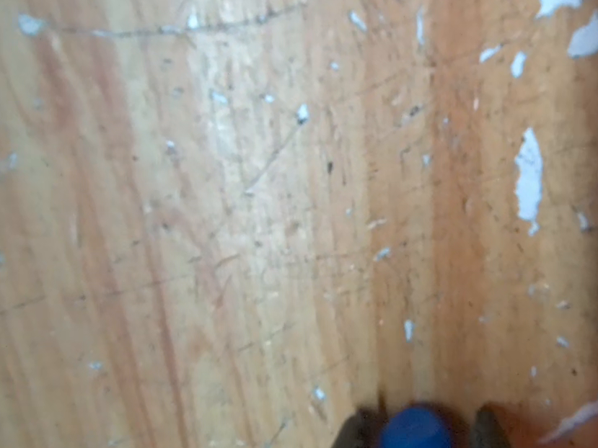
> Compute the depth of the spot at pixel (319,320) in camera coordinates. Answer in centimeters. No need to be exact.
10 cm.
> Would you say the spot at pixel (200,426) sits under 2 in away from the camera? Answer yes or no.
No.
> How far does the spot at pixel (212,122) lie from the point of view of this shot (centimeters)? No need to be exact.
9 cm.
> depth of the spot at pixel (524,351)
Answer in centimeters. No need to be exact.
9 cm.
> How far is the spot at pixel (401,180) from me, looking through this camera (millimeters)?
82 mm.
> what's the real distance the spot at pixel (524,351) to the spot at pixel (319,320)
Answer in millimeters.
39 mm.
